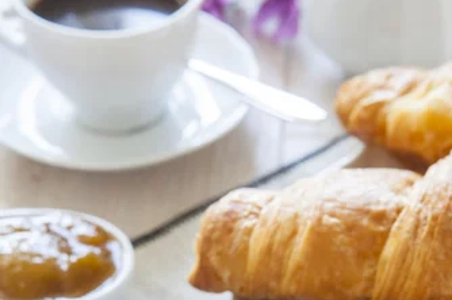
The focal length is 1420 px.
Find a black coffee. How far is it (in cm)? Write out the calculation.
Location: (108, 3)
Edges: (31, 7), (186, 0)
Size in the image = √((186 − 31)² + (7 − 0)²) = 155 px
True size ≈ 7.3 cm
Distance = focal length × true size ÷ size in the image = 1420 × 7.3 ÷ 155 = 66.9 cm
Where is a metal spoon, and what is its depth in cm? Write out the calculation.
Location: (263, 95)
Edges: (188, 62), (322, 120)
Size in the image = √((322 − 188)² + (120 − 62)²) = 146 px
True size ≈ 6.7 cm
Distance = focal length × true size ÷ size in the image = 1420 × 6.7 ÷ 146 = 65.2 cm
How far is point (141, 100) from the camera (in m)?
0.66
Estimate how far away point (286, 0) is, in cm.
74.5
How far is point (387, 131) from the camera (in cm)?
60.9
